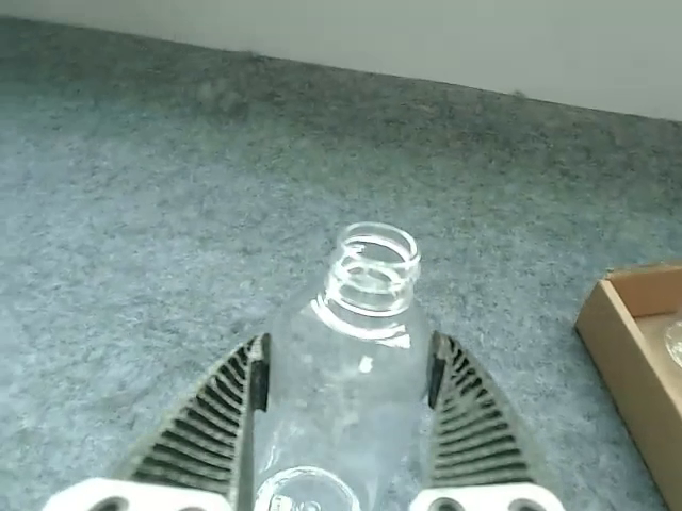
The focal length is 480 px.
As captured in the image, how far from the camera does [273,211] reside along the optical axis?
1.062ft

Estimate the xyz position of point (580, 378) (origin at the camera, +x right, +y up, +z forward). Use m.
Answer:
(0.116, -0.062, 0.246)

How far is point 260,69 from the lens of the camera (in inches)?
17.35

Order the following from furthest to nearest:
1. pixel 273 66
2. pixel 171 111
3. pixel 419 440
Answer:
pixel 273 66 → pixel 171 111 → pixel 419 440

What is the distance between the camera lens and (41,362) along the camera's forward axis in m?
0.252

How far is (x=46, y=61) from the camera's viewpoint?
45.5cm

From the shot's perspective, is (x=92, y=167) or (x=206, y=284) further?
(x=92, y=167)

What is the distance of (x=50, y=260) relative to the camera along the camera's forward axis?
0.296 meters

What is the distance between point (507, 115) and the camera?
39.2 cm

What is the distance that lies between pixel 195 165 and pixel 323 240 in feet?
0.400

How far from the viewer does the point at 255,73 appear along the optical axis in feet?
1.432

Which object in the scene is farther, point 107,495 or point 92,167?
point 92,167

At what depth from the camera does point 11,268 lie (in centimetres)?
29.2

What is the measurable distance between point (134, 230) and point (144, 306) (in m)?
0.063

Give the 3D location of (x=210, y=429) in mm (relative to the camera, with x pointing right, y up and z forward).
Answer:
(-25, -31, 86)

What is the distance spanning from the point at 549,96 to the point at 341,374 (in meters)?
0.370

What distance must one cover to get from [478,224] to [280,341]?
0.741 ft

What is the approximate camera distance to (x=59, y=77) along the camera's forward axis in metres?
0.436

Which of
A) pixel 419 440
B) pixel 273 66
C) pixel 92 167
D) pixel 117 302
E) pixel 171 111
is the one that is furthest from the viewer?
pixel 273 66

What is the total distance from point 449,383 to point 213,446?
50 millimetres

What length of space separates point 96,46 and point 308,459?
49.0 centimetres

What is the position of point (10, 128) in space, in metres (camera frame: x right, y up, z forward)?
(-0.275, 0.103, 0.386)

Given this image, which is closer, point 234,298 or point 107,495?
point 107,495
